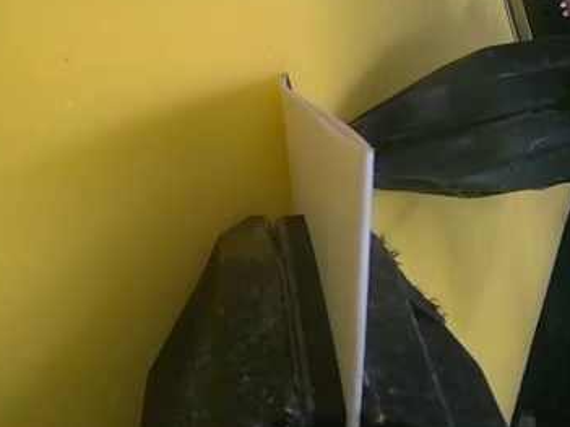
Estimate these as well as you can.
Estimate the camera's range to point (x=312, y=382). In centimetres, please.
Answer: 6.3 cm
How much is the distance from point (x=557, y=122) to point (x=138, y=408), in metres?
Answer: 0.104 m
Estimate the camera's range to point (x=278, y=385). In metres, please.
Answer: 0.062 m
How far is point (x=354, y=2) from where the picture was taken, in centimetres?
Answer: 14.4 cm
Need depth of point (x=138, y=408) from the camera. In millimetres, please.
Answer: 75 mm
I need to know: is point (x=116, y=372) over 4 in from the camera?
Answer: no
